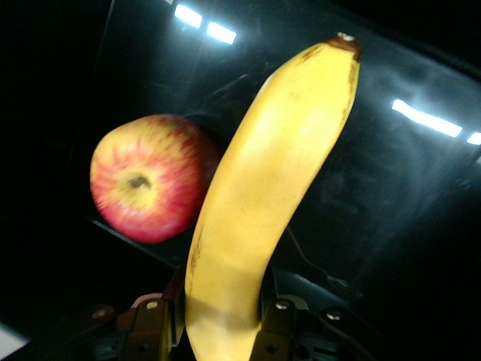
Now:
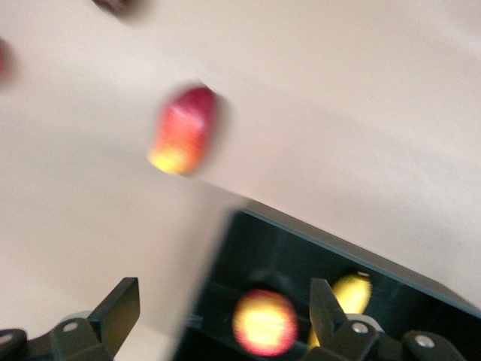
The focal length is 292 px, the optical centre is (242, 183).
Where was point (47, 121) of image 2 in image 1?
out of view
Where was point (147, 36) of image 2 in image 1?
out of view
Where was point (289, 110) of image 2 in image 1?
out of view
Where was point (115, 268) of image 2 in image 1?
out of view
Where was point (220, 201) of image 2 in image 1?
out of view
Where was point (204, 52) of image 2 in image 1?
out of view
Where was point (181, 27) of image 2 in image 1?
out of view
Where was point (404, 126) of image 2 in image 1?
out of view
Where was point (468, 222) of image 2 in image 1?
out of view
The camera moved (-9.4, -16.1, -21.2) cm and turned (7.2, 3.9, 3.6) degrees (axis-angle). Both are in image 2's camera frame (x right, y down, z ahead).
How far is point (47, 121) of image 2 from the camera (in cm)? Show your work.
In image 1: out of view, so can't triangulate
Depth by eye ≈ 43.3 cm
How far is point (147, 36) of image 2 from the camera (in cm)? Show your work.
In image 1: out of view, so can't triangulate
Depth by eye ≈ 39.5 cm
